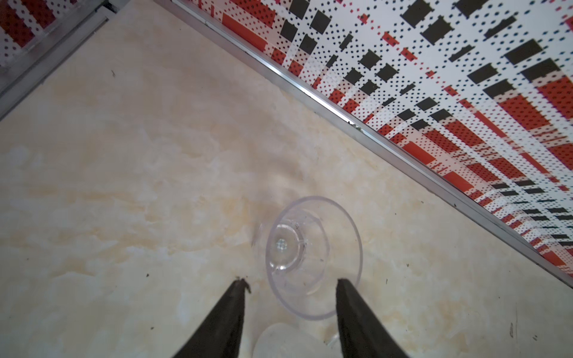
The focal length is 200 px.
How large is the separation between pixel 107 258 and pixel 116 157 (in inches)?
3.45

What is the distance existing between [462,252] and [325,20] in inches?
16.43

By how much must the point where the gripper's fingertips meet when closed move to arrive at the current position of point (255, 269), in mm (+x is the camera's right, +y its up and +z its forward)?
(-37, -45, 125)

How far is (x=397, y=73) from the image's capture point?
27.4cm

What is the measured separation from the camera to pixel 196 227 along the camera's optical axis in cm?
20.7

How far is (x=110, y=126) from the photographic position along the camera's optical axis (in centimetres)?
19.8

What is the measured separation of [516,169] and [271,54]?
17.68 inches

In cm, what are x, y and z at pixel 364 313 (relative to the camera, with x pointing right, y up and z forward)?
(2.7, -4.7, 7.3)

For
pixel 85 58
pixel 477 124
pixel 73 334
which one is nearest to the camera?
pixel 73 334

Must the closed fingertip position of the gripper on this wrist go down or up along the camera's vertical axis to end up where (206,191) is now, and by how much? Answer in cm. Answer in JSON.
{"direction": "up", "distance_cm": 3.5}

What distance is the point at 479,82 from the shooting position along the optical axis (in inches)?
9.73

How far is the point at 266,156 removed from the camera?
0.834ft

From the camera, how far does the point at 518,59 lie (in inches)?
8.38

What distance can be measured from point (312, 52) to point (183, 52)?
170 millimetres

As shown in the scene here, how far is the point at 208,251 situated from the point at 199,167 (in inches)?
3.32

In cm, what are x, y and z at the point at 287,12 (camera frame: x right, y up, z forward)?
(-0.3, 19.3, 25.3)

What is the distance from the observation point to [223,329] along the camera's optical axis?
68 millimetres

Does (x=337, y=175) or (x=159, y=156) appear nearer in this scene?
(x=159, y=156)

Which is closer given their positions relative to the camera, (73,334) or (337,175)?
(73,334)

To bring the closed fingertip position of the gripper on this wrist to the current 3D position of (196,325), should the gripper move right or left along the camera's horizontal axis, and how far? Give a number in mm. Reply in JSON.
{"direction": "left", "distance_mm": 88}

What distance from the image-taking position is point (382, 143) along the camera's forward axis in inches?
14.37

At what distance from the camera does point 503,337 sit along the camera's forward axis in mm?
350

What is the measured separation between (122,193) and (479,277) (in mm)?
550

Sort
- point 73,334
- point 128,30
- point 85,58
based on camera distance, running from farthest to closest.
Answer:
1. point 128,30
2. point 85,58
3. point 73,334

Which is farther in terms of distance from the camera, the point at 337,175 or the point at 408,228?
the point at 408,228

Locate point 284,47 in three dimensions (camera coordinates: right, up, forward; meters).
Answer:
(-0.008, 0.178, 0.296)

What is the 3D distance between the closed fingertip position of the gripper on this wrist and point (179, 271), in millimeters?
149
